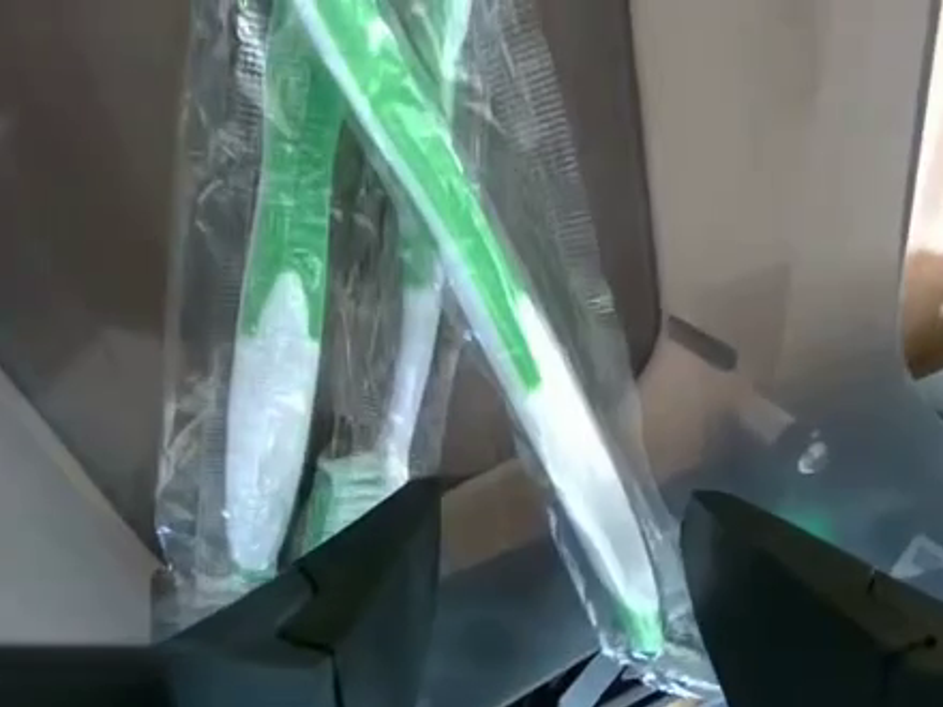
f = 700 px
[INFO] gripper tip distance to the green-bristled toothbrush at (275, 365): 5.4 cm
